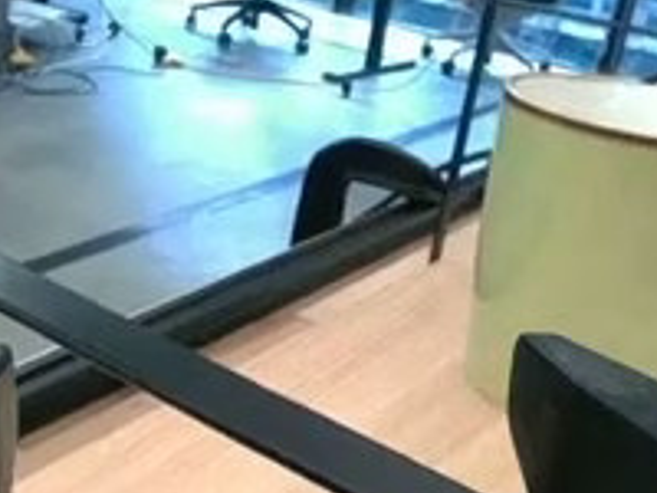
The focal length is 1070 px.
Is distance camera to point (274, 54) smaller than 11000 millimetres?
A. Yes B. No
A. Yes
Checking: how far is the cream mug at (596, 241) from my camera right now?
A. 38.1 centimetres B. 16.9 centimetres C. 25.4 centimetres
A. 38.1 centimetres
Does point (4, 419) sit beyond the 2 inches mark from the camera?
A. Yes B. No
A. Yes
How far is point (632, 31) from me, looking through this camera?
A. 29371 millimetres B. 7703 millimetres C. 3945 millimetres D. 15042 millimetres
C. 3945 millimetres
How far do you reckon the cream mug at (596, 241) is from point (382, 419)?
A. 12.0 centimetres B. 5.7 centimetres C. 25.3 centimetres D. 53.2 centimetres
A. 12.0 centimetres
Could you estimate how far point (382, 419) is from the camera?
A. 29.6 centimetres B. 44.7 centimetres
B. 44.7 centimetres
